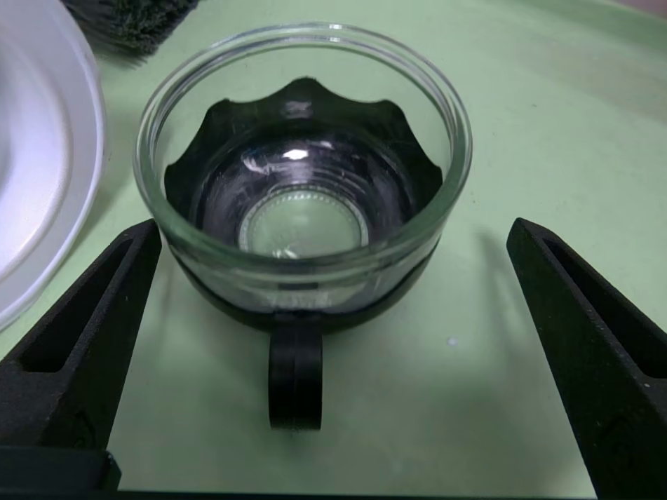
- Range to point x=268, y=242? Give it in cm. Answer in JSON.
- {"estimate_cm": 14.5}
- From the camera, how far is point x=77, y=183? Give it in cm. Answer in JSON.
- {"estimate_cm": 13.0}
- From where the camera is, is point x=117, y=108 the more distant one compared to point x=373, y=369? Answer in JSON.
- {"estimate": true}
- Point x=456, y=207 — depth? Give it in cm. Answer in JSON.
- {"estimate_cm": 15.7}
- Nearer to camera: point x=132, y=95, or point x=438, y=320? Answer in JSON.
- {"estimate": "point x=438, y=320"}
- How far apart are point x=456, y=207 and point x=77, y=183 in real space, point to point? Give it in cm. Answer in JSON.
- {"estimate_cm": 12.1}
